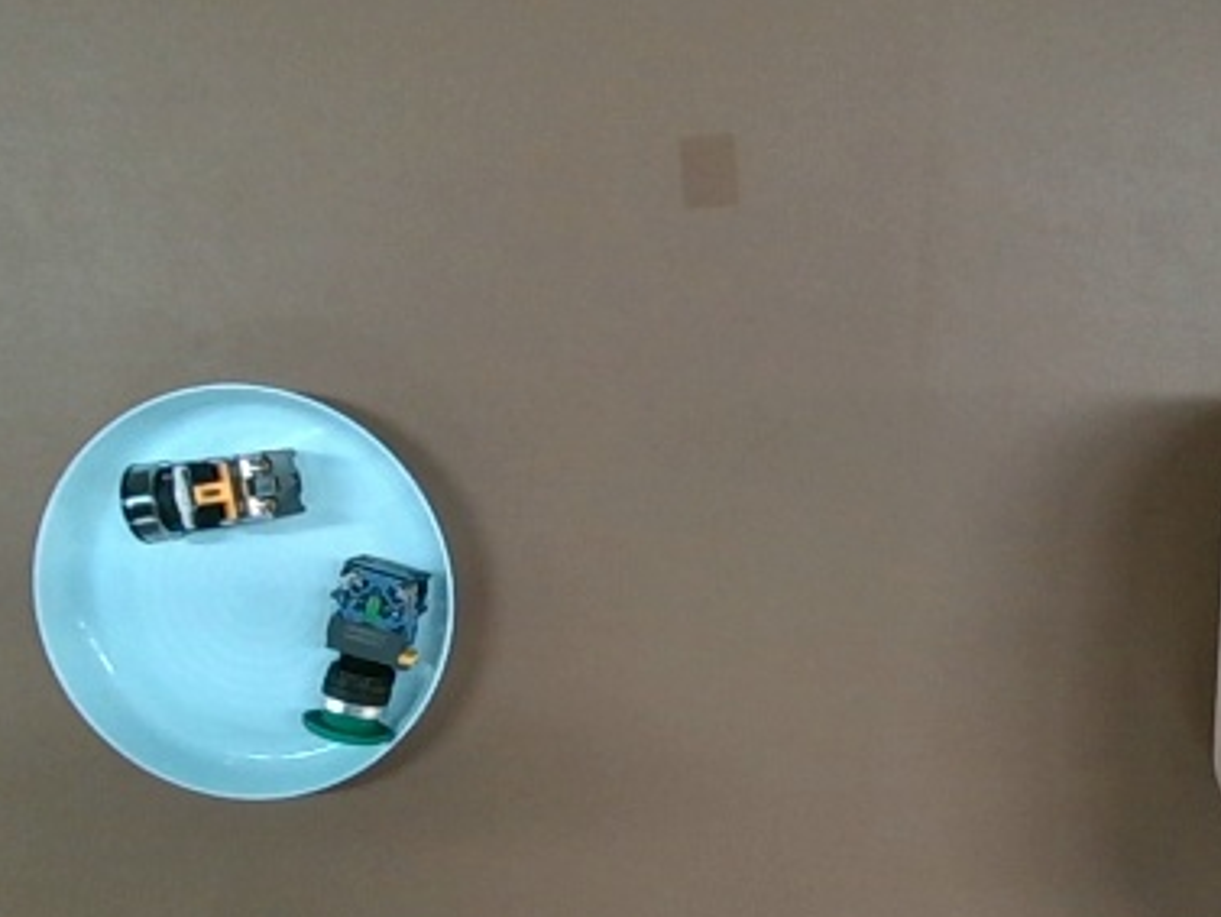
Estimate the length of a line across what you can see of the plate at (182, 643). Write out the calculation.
Actual span ≈ 18.3 cm
Opposite edges: (242, 387), (242, 798)
Span in pixels = 798 - 387 = 411 px
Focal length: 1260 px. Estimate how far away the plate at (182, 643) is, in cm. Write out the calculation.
Distance from the camera = focal length * actual span / span in pixels = 1260 * 18.3 / 411 = 56.1 cm
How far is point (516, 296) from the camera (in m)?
0.544
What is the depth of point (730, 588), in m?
0.562
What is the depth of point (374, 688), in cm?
54.3
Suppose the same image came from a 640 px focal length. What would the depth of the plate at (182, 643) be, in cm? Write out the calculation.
Distance from the camera = focal length * actual span / span in pixels = 640 * 18.3 / 411 = 28.5 cm
